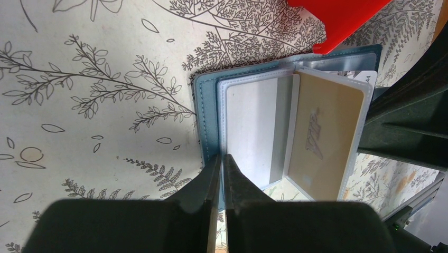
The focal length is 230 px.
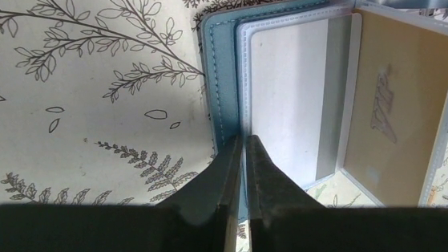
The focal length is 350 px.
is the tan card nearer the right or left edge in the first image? Right
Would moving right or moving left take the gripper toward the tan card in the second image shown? Right
